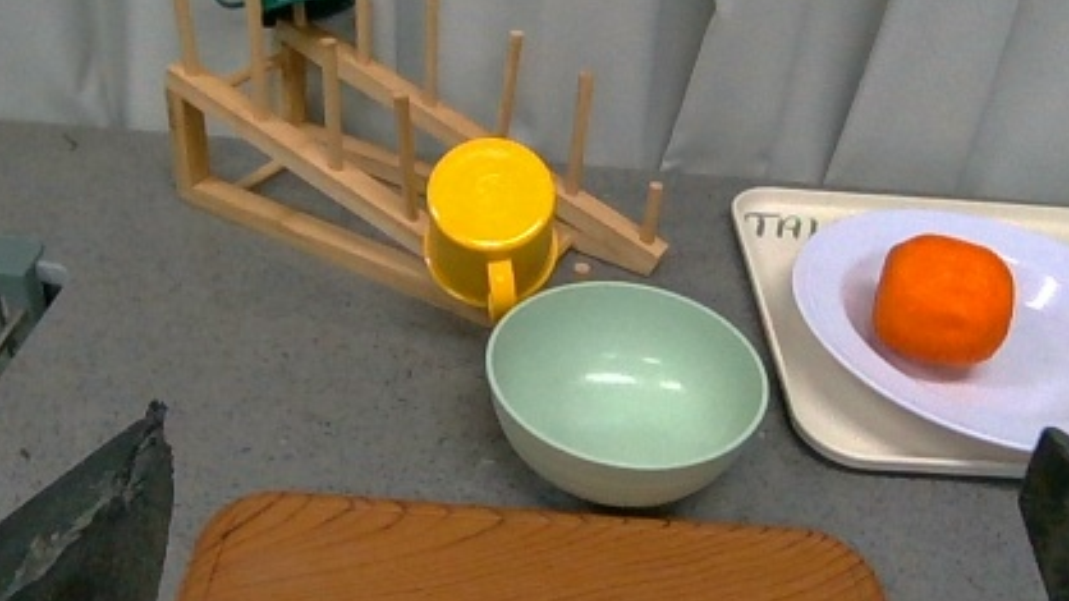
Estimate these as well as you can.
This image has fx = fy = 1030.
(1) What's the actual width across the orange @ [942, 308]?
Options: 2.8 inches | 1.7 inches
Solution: 2.8 inches
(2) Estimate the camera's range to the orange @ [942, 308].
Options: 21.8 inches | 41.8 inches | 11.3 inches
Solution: 21.8 inches
